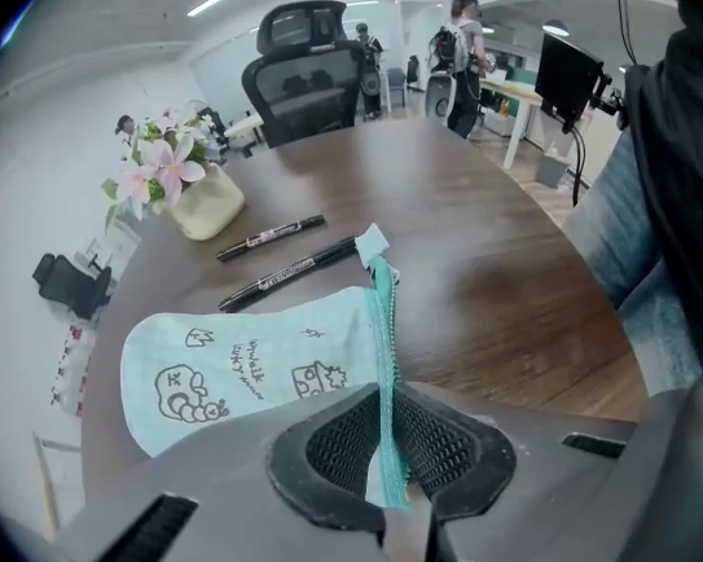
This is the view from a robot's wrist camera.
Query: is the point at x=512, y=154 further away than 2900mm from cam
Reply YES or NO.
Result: NO
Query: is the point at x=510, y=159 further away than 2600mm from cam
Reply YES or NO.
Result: NO
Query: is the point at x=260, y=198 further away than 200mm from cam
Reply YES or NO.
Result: YES
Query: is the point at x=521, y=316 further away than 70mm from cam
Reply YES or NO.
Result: YES
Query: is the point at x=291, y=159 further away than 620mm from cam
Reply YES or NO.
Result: NO
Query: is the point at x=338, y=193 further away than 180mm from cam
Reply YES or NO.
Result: YES
